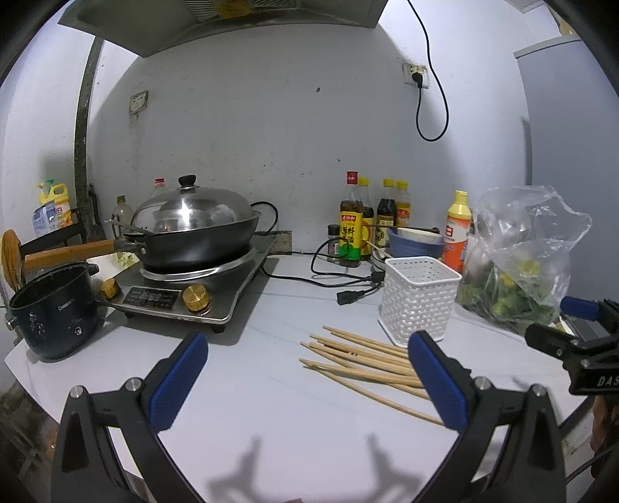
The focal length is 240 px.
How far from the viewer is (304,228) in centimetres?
75.4

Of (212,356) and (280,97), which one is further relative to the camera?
(280,97)

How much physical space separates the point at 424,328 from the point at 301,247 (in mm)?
517

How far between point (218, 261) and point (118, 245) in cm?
19.7

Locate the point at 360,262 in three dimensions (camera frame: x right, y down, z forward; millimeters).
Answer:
(160, -2, 690)

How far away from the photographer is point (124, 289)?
0.365 metres

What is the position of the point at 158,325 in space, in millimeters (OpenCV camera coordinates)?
(-288, 122, 385)

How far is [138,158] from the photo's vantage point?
67.0 centimetres

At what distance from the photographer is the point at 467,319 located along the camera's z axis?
1.263 feet

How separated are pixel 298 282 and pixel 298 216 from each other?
0.255m

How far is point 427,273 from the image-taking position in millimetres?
391

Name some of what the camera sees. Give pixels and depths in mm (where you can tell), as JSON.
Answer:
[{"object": "dark pot", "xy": [54, 310]}, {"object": "empty white perforated basket", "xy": [420, 300], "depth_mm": 301}, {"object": "blue bowl", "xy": [414, 242], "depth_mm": 494}, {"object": "lidded wok", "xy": [194, 224], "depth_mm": 391}]

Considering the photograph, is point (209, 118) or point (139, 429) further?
point (209, 118)

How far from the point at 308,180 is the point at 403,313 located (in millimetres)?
520

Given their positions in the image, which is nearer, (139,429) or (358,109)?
(139,429)

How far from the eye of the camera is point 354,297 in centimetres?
47.3

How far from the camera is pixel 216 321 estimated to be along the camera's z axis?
0.314 meters

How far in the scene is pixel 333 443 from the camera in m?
0.196
